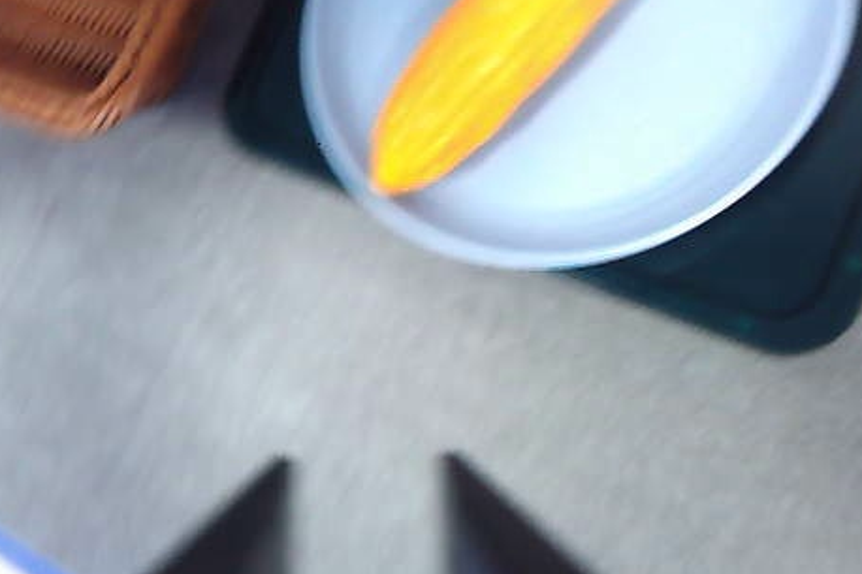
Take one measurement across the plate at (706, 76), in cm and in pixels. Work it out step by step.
True size ≈ 19.9 cm
Edge pixels: (302, 47), (849, 47)
Size in pixels = 849 - 302 = 547 px
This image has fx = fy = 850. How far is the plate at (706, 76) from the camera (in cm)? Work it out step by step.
Distance = focal length · true size / size in pixels = 850 · 19.9 / 547 = 30.9 cm
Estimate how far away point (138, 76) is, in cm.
33.1
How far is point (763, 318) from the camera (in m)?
0.29
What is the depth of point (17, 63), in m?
0.41
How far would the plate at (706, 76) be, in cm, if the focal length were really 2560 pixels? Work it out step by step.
Distance = focal length · true size / size in pixels = 2560 · 19.9 / 547 = 93.1 cm
